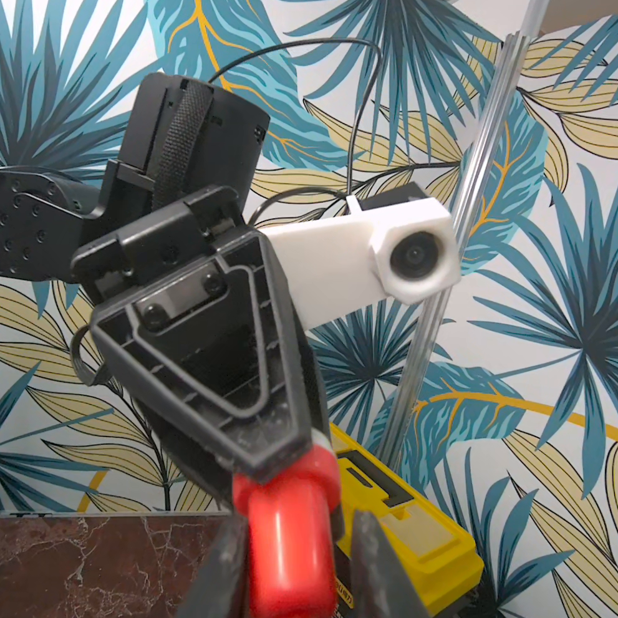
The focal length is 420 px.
Q: How far above or below the gripper's pointing line does the red cap sit in the in-hand camera?
A: Up 0.010 m
